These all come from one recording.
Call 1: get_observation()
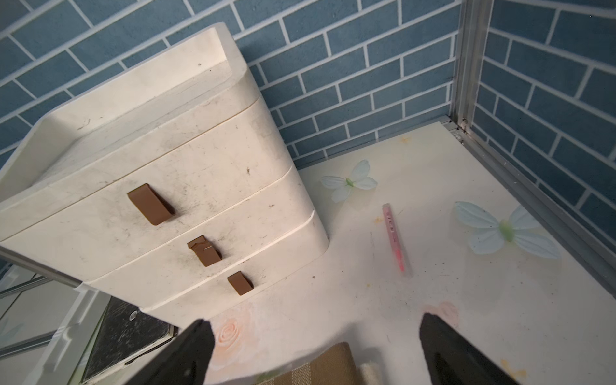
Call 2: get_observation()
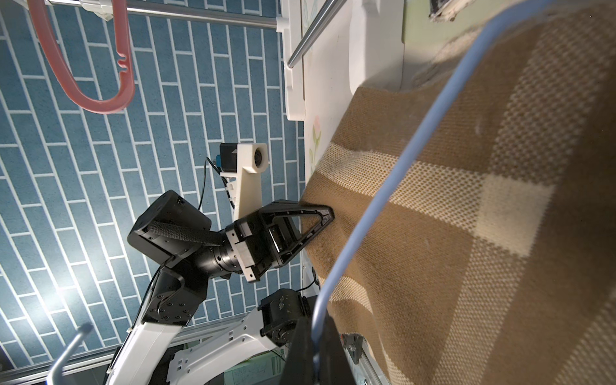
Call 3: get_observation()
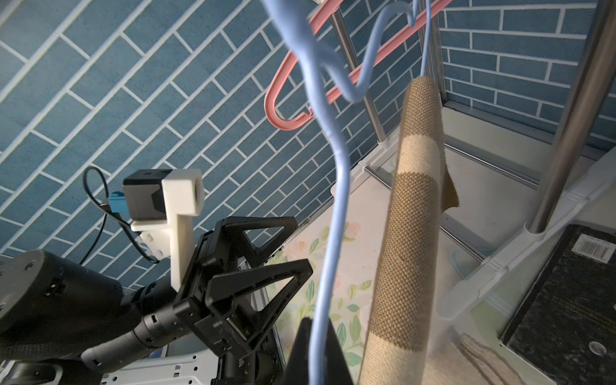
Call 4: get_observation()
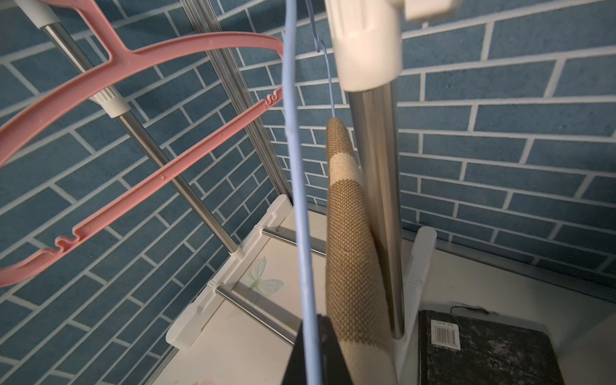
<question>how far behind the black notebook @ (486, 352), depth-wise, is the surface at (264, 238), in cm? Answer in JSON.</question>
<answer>{"estimate_cm": 27.0}</answer>
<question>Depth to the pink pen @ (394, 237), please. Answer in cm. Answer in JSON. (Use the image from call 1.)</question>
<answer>{"estimate_cm": 31.9}</answer>
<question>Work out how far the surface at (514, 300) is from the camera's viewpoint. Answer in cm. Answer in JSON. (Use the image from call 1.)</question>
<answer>{"estimate_cm": 23.4}</answer>
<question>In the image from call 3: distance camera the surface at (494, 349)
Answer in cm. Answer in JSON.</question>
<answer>{"estimate_cm": 32.9}</answer>
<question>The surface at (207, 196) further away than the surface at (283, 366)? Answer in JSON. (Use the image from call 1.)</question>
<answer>{"estimate": false}</answer>
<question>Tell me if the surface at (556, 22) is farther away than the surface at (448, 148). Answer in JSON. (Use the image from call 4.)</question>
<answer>{"estimate": false}</answer>
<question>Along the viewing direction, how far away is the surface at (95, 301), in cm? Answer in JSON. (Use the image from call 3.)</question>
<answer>{"estimate_cm": 16.8}</answer>
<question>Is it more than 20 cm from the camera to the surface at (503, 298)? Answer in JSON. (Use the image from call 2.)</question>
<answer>{"estimate": false}</answer>
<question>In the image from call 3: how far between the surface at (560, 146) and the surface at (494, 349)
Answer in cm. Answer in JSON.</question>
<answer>{"estimate_cm": 29.6}</answer>
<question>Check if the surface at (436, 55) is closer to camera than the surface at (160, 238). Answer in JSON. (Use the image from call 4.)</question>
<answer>{"estimate": true}</answer>
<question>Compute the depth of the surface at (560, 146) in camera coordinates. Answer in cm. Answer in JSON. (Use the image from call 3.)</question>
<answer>{"estimate_cm": 21.2}</answer>
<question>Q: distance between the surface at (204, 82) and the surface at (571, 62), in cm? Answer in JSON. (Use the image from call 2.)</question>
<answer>{"estimate_cm": 62.6}</answer>
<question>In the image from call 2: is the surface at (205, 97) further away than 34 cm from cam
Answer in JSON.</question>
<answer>{"estimate": true}</answer>
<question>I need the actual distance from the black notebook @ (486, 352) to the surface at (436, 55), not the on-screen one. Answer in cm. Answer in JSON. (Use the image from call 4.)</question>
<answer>{"estimate_cm": 36.7}</answer>
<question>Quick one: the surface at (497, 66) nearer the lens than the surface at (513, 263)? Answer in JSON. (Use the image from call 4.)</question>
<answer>{"estimate": true}</answer>
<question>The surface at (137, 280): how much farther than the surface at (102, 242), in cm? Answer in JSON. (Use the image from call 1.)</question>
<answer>{"estimate_cm": 3.9}</answer>
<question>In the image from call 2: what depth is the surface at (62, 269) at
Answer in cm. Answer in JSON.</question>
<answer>{"estimate_cm": 55.2}</answer>
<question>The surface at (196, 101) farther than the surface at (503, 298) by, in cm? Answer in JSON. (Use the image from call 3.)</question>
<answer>{"estimate_cm": 8.1}</answer>
